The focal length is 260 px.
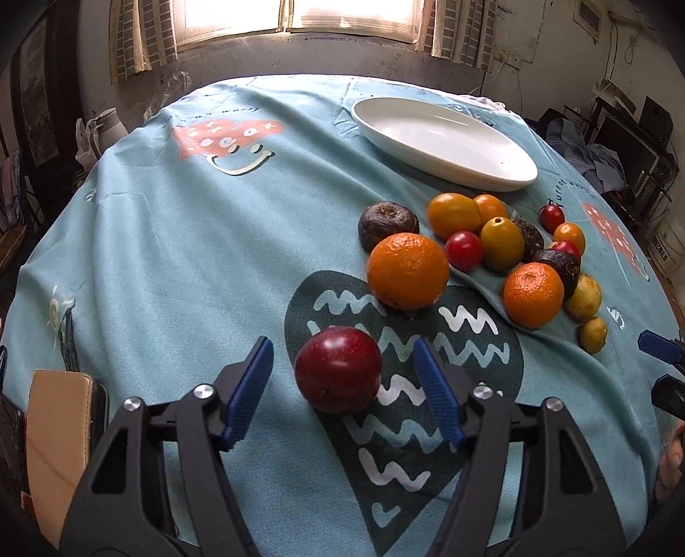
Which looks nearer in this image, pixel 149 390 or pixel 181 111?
pixel 149 390

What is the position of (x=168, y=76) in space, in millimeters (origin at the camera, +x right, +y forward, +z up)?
(-760, 692, 868)

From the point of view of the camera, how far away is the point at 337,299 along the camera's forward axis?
0.505 feet

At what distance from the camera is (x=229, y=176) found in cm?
22.0

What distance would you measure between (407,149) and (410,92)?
0.42m

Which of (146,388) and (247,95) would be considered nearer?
(146,388)

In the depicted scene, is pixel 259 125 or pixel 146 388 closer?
pixel 146 388

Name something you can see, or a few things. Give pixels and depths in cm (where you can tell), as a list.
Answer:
- white oval plate (446, 143): 30.7 cm
- white jug (105, 131)
- tan leather case (58, 437)
- dark red plum (338, 369): 9.9 cm

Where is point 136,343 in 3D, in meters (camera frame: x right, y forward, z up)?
(-0.109, 0.106, -0.036)

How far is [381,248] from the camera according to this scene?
0.14 m

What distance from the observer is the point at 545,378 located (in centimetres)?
12.3

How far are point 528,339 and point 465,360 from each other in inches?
2.35

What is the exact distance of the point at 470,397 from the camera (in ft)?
0.24

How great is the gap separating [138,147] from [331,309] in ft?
1.11

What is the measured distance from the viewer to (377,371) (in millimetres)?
108

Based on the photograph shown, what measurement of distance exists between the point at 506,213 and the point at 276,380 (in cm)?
21.4

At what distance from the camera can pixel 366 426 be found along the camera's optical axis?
111 mm

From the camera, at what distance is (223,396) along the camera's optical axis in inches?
2.97
